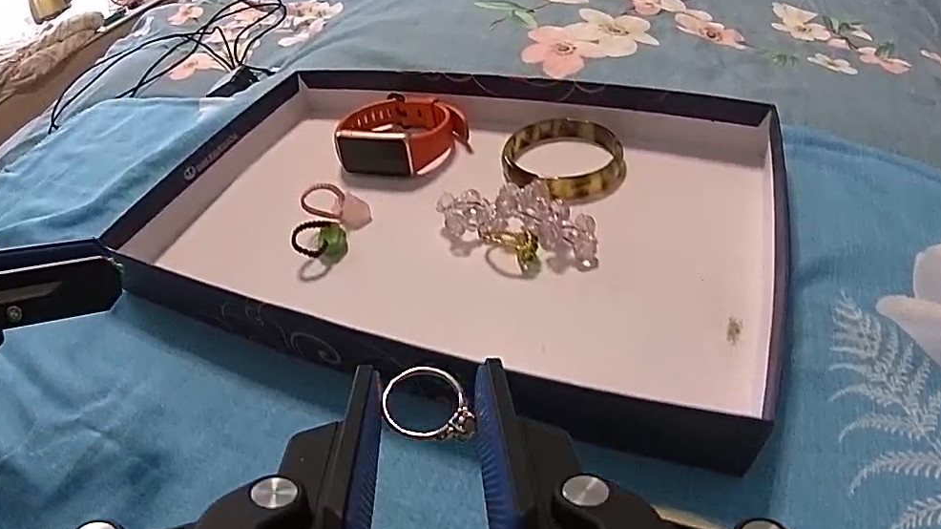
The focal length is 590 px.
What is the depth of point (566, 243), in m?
0.240
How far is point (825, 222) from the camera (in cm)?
21.9
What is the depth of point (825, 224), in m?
0.218
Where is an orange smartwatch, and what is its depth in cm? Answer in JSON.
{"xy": [397, 136], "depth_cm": 29.1}
